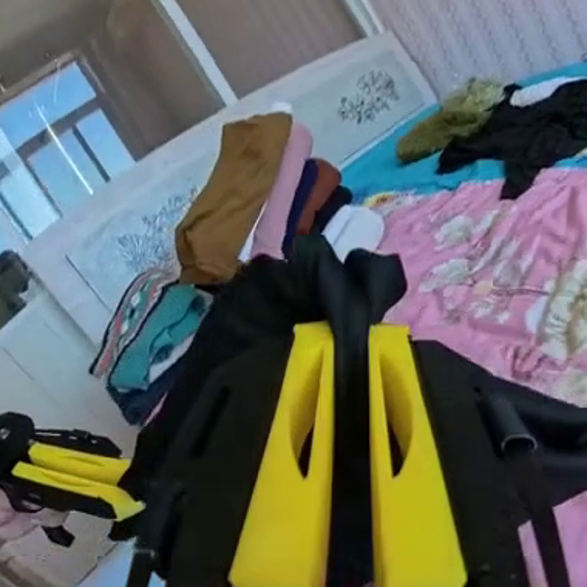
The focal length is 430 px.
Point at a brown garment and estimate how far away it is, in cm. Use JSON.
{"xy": [218, 224], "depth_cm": 77.5}
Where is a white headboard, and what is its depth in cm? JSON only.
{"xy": [357, 95], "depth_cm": 184.0}
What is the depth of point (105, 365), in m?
1.00
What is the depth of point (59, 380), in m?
1.36
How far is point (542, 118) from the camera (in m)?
1.00
